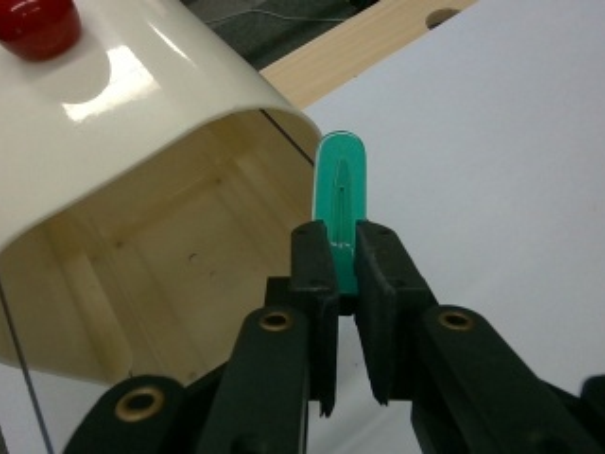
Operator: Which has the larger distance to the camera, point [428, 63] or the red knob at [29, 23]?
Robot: point [428, 63]
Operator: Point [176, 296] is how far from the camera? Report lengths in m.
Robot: 0.303 m
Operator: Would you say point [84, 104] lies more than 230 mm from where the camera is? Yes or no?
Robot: no
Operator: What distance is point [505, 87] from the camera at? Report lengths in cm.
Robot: 38.9 cm
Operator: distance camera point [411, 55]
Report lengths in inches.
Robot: 16.6 in
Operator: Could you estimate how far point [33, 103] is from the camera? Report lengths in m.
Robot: 0.123 m
